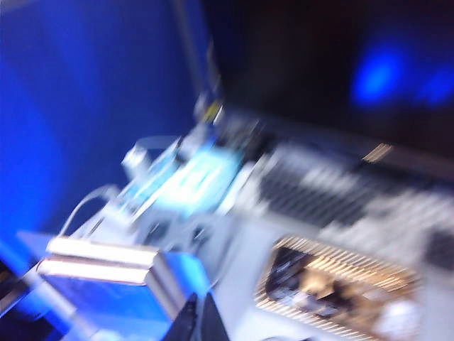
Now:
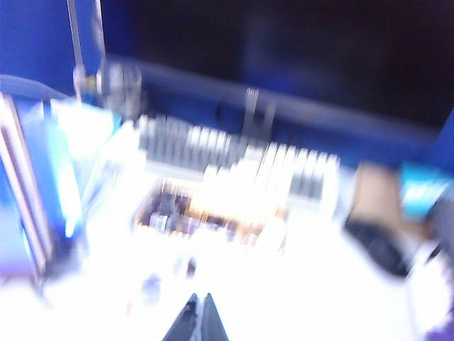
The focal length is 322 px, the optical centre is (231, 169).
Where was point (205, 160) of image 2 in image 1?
[327, 214]
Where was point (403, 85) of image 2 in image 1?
out of view
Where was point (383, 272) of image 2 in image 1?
out of view
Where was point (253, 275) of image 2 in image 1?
out of view
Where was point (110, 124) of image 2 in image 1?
[234, 167]
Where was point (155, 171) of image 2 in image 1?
[277, 223]
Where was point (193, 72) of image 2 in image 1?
[312, 130]
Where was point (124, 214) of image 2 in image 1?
[252, 274]
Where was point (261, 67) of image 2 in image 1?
[392, 131]
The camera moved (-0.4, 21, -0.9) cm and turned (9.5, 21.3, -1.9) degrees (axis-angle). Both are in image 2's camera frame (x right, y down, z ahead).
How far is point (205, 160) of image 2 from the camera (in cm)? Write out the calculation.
Match in image 1: (327, 214)
Lens distortion: small
Corrected for the turn = (327, 214) rotated by (-9.5, -21.3, 1.9) degrees = (203, 269)
Parallax in y = 269 − 160 = 109 px
Pixels from centre = 269 − 169 = 100 px
Depth = (focal length × move down − pixels from centre × move ahead) ÷ parallax = (322 × 21 − 100 × (-0.9)) ÷ 109 = (6762 − (-90)) ÷ 109 = 6852 ÷ 109 = 62.9 cm
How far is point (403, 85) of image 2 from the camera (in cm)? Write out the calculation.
Match in image 1: out of view, so can't triangulate
Depth ≈ 49.5 cm
